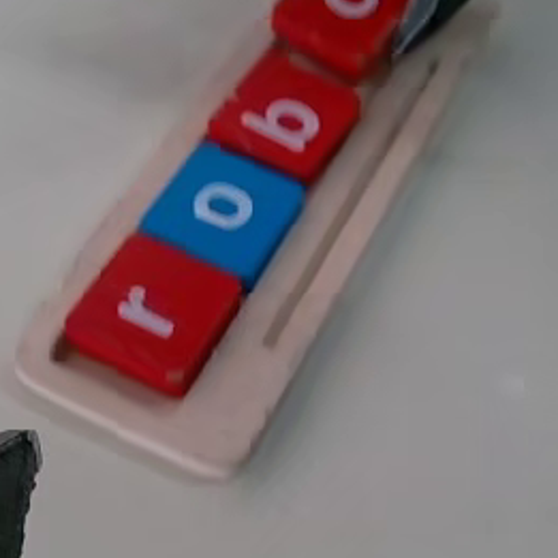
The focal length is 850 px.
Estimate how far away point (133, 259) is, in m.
0.194
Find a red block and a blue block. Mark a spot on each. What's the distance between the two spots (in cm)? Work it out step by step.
Red block: pixel (157, 311), depth ≈ 18.8 cm
Blue block: pixel (227, 208), depth ≈ 20.0 cm
Gap across the image ≈ 3.0 cm
Depth gap = 20.0 − 18.8 = 1.2 cm
Straight-line distance = √(gap across the image² + depth gap²) = √(3.0² + 1.2²) = 3.2 cm
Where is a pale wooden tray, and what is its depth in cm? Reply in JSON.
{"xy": [204, 432], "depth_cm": 18.1}
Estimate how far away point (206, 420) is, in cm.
18.2
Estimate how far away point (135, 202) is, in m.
0.208
